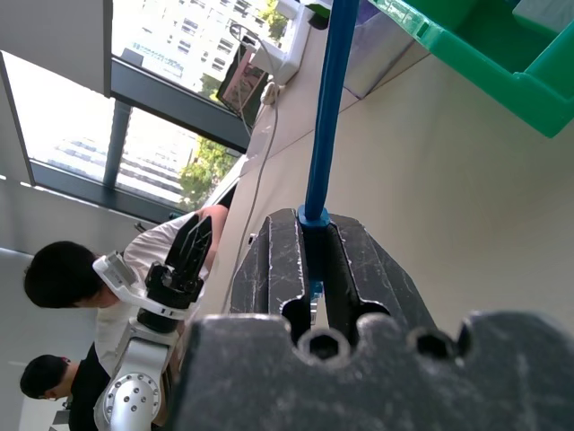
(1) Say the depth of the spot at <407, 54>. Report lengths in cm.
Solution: 32.4 cm
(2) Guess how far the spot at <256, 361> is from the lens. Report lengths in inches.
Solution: 1.7 in
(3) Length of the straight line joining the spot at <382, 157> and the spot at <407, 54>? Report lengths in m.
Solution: 0.104 m
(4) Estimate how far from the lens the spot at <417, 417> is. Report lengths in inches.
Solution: 1.5 in
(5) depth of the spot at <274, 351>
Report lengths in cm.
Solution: 4.6 cm
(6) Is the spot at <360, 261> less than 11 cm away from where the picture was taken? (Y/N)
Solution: Y
